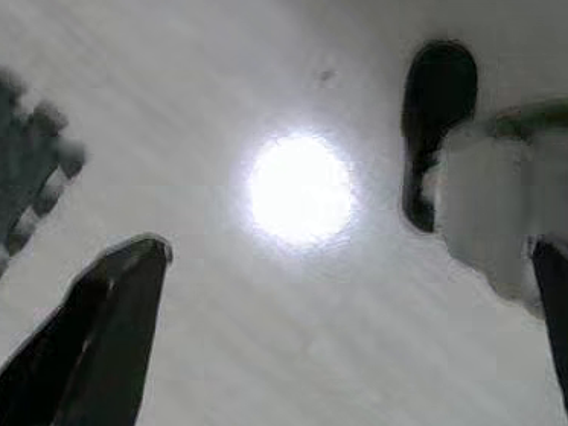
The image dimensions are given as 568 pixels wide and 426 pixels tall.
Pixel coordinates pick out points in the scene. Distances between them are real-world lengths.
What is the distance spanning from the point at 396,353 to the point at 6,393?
614 millimetres

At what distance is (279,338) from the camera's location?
664 mm

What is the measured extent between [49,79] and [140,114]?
97 millimetres

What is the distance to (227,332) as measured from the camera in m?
0.657

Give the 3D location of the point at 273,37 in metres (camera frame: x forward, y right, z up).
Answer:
(0.567, -0.010, 0.164)

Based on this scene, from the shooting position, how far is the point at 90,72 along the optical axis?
0.602 metres

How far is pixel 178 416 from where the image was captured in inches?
27.11

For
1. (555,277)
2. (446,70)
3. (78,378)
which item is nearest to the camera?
(78,378)

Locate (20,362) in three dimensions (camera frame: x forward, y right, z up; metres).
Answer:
(0.081, -0.033, -0.019)

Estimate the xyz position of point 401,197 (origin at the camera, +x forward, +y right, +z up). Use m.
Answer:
(0.612, 0.116, 0.016)

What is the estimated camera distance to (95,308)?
0.085m

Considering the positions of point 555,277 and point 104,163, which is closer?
point 555,277

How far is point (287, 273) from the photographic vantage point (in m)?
0.645

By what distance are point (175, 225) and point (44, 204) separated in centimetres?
12.5

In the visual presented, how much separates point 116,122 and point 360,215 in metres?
0.258

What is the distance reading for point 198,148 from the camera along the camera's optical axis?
0.615 metres

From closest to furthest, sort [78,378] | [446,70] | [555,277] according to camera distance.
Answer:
1. [78,378]
2. [555,277]
3. [446,70]

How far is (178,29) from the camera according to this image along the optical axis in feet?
1.882

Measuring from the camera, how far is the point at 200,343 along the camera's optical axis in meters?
0.663

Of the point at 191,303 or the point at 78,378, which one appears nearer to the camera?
the point at 78,378

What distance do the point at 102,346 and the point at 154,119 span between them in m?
0.549

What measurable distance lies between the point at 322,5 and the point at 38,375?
0.527 m
